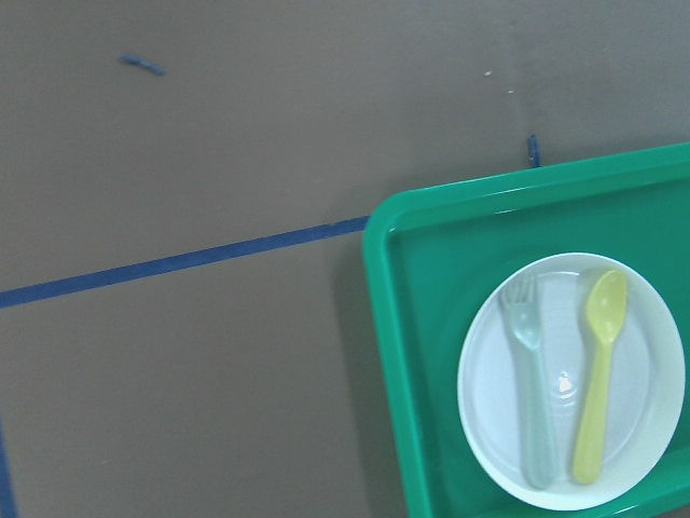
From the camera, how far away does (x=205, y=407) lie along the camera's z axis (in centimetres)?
33.9

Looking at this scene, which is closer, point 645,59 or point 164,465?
point 164,465

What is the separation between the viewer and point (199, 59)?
0.346 meters

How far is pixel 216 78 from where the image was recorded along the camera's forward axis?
348 millimetres

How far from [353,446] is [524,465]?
12.6cm

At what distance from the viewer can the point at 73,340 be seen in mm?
325

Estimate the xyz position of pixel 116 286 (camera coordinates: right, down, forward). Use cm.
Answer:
(-15.1, 1.7, 33.1)

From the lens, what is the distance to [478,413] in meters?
0.362

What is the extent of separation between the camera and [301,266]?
35.4cm

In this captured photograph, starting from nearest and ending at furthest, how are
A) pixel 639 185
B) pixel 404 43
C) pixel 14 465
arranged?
1. pixel 14 465
2. pixel 404 43
3. pixel 639 185

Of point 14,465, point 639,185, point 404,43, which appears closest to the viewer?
point 14,465

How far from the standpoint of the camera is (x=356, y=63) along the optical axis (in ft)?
1.204

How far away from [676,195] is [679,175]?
0.66 inches

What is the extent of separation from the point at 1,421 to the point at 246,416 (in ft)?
0.501

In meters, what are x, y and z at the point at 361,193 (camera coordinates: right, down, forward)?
(0.012, -0.049, 0.364)

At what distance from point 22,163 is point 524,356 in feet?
1.211

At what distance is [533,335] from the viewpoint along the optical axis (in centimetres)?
37.0

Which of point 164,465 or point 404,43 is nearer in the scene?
point 164,465

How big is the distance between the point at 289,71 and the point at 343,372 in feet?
0.716

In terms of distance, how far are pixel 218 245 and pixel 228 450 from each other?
14.0 centimetres

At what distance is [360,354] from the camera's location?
14.15 inches

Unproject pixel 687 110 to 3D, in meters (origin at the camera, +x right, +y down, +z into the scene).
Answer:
(0.289, -0.127, 0.420)
